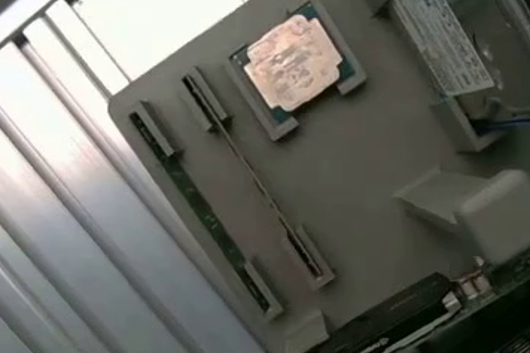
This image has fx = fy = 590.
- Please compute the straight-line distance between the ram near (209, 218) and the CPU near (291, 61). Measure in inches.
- 3.9 inches
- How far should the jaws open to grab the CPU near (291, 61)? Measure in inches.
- 2.0 inches
